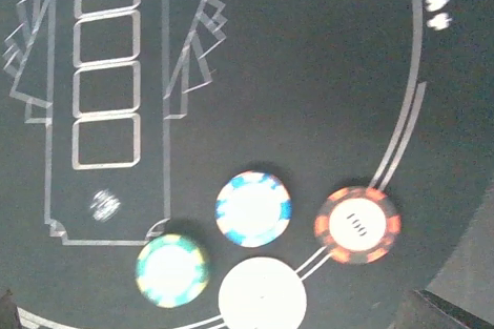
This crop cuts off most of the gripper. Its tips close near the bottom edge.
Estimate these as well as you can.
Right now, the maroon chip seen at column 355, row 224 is 145 millimetres from the gripper tips.
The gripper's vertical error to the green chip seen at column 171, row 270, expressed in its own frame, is 81 millimetres down.
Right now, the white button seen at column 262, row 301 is 146 millimetres from the gripper tips.
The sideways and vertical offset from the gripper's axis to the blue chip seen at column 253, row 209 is 27 millimetres right and 47 millimetres down.
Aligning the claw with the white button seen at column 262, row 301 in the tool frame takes 33 millimetres right and 96 millimetres down.
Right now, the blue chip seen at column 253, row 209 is 136 millimetres from the gripper tips.
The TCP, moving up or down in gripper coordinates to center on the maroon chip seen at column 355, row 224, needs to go 48 millimetres down.
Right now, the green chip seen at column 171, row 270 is 141 millimetres from the gripper tips.
